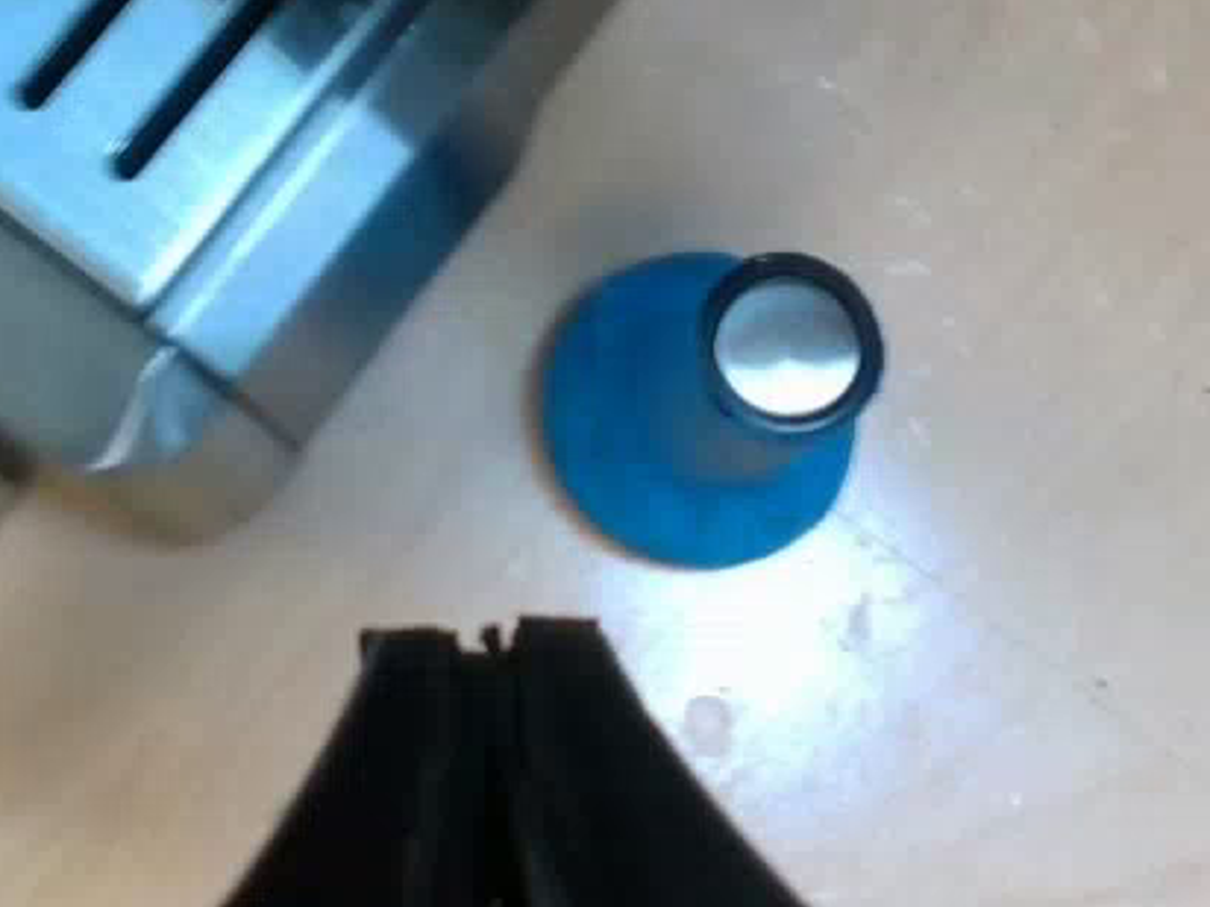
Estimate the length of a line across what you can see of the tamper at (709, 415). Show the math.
Physical size: about 4.9 cm
Edges: (709, 253), (709, 570)
Size in pixels = 570 - 253 = 317 px
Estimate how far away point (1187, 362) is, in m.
0.289
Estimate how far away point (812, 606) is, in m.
0.281
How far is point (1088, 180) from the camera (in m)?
0.293
